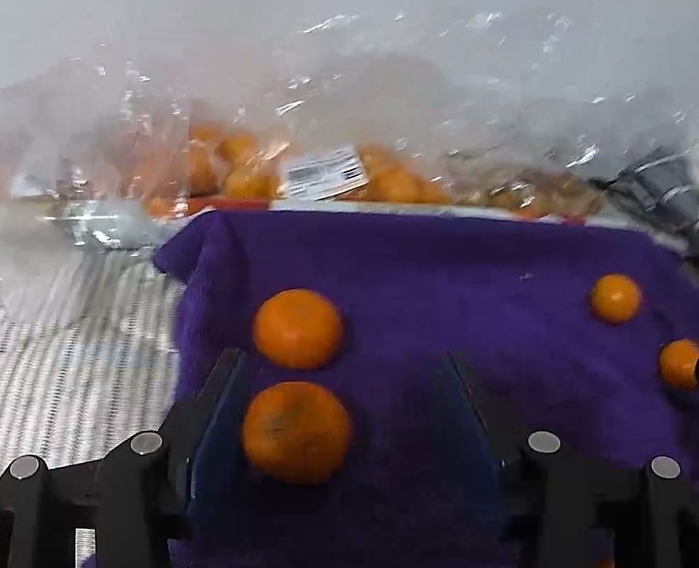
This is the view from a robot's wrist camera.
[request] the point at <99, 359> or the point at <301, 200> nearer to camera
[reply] the point at <99, 359>
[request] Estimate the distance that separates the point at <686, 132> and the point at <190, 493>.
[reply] 55.2 cm
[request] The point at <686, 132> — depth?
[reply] 36.5 cm
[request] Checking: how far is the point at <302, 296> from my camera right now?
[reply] 20.1 cm
